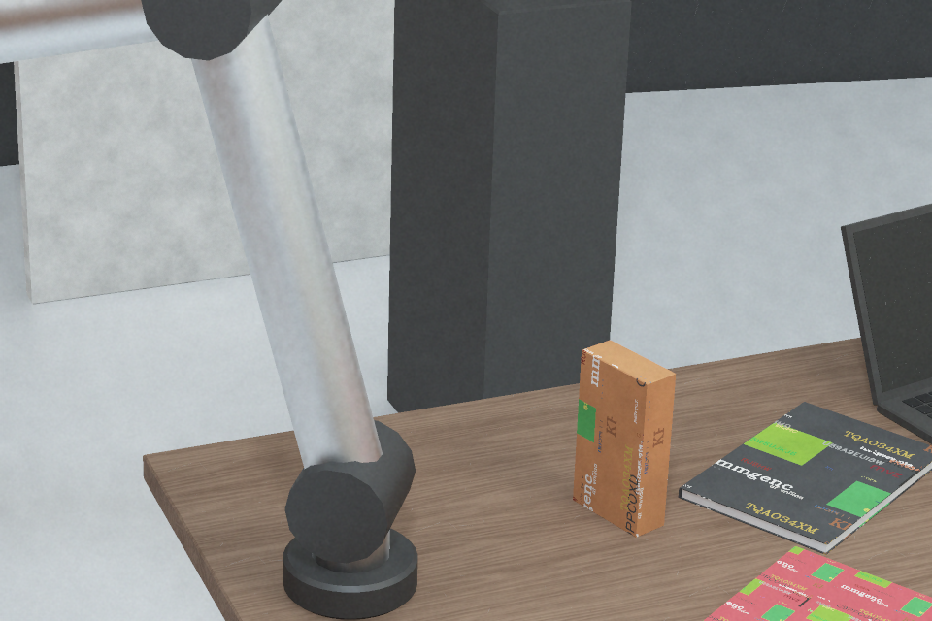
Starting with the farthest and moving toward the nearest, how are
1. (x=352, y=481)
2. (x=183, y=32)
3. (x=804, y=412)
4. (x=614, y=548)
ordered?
1. (x=804, y=412)
2. (x=614, y=548)
3. (x=352, y=481)
4. (x=183, y=32)

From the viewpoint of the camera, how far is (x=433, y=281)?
3927mm

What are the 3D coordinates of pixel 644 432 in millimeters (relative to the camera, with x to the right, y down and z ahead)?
(166, 113, 2130)

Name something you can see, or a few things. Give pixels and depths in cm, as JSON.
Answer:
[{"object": "book", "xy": [812, 476], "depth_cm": 227.3}]

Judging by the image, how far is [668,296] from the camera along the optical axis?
4.705 m

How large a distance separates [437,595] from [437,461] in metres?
0.251

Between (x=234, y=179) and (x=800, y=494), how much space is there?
2.241ft

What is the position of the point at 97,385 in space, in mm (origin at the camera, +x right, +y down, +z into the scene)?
(-687, 140, 4264)

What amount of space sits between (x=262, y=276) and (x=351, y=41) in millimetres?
2719

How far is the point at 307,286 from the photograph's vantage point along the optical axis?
193.7cm

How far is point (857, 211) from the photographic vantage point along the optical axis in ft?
16.912

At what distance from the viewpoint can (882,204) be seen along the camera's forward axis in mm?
5196

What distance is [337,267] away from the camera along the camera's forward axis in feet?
15.702

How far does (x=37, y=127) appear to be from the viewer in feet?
14.509

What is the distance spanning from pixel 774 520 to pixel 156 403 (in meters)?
2.193

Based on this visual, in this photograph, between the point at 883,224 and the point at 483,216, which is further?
the point at 483,216

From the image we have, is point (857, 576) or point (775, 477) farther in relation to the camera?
point (775, 477)

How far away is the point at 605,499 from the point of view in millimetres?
2199
